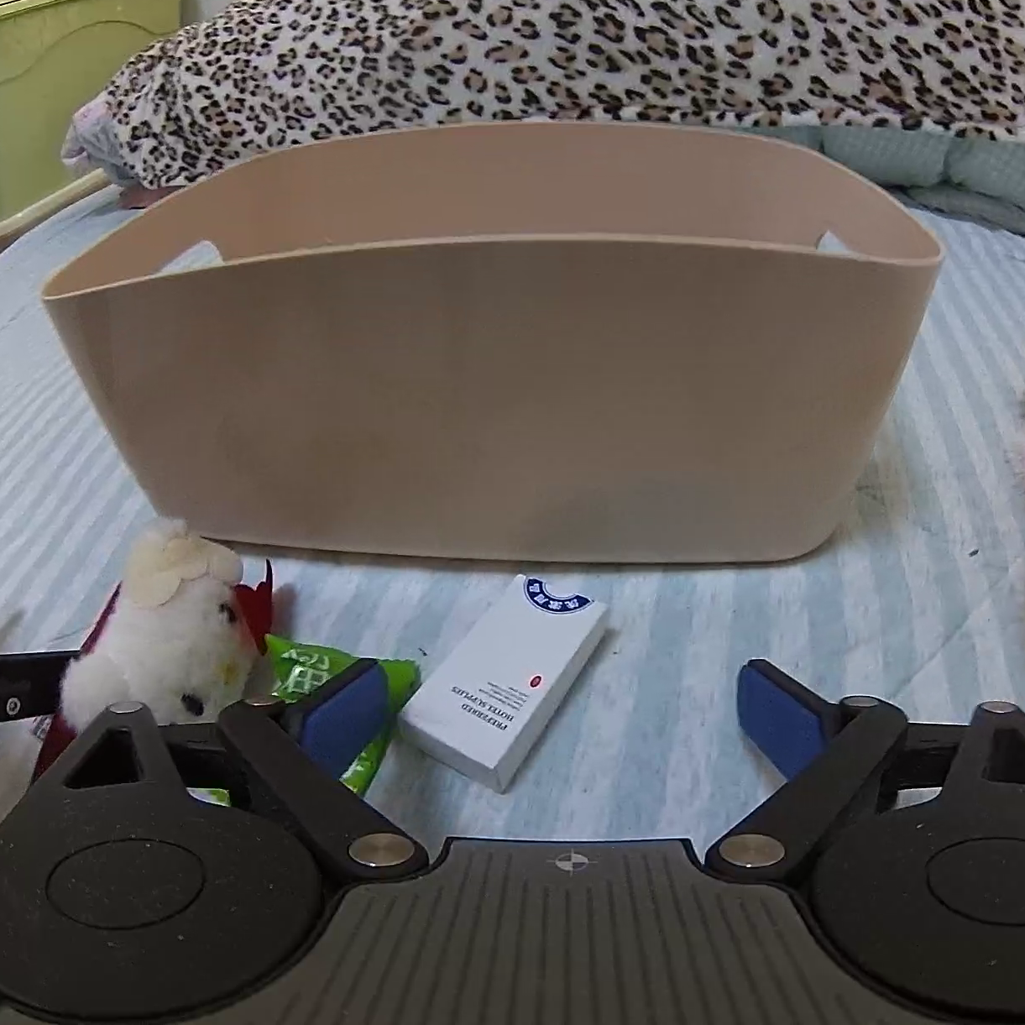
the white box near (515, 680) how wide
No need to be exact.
about 32 mm
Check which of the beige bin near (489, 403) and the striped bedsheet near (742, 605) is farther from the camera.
the striped bedsheet
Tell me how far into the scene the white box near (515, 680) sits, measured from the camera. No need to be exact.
about 160 mm
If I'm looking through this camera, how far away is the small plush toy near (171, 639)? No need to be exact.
about 137 mm
